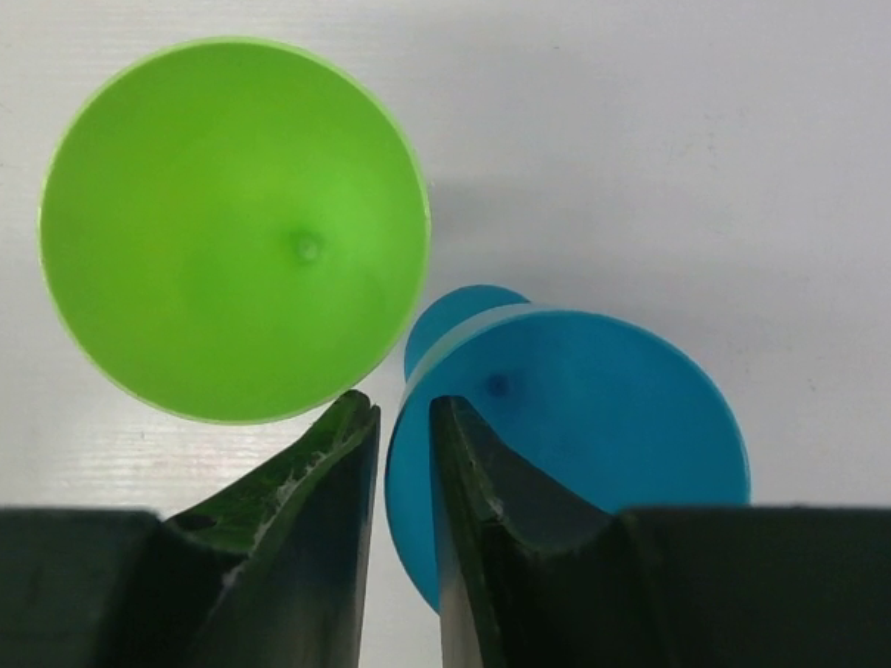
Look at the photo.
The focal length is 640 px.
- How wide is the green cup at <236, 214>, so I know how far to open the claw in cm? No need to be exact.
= 8
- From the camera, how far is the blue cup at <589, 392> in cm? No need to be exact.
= 20
